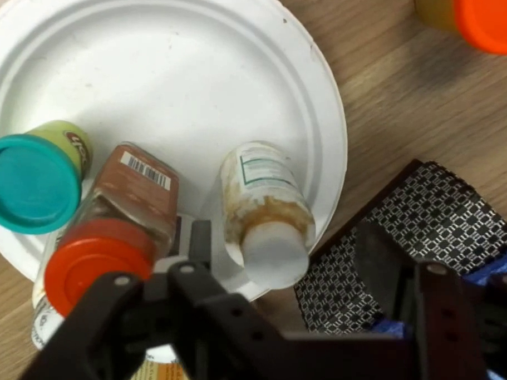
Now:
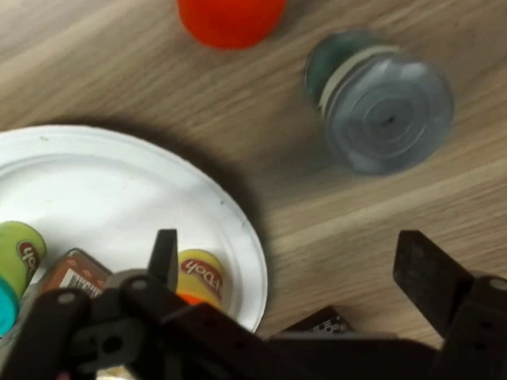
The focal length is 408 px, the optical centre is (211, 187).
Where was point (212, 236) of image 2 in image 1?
[275, 89]
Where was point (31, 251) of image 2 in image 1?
[79, 141]
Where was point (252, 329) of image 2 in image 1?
[337, 194]
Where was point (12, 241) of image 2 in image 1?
[58, 129]
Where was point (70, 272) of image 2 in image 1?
[127, 155]
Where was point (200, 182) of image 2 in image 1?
[260, 0]
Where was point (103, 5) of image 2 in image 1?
out of view
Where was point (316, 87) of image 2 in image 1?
out of view
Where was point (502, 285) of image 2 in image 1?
on the gripper
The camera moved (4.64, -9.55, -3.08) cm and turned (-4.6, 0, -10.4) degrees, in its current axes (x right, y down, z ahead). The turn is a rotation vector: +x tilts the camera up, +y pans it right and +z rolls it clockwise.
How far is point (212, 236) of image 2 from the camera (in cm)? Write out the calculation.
Match in image 1: (275, 89)
Lens distortion: small
Corrected for the turn = (275, 89) rotated by (4.6, 0, 10.4) degrees = (296, 67)
Shift in y = 67 - 236 = -169 px
Pixels from centre = 67 - 187 = -120 px
Depth = (focal length · move down - pixels from centre · move ahead) / shift = (408 · (-9.55) - (-120) · (-3.08)) / (-169) = (-3896.4 - 369.6) / (-169) = -4266 / (-169) = 25.2 cm
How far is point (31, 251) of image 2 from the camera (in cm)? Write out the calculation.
Match in image 1: (79, 141)
Lens distortion: small
Corrected for the turn = (79, 141) rotated by (4.6, 0, 10.4) degrees = (91, 84)
Shift in y = 84 - 251 = -167 px
Pixels from centre = 84 - 187 = -103 px
Depth = (focal length · move down - pixels from centre · move ahead) / shift = (408 · (-9.55) - (-103) · (-3.08)) / (-167) = (-3896.4 - 317.24) / (-167) = -4213.64 / (-167) = 25.2 cm
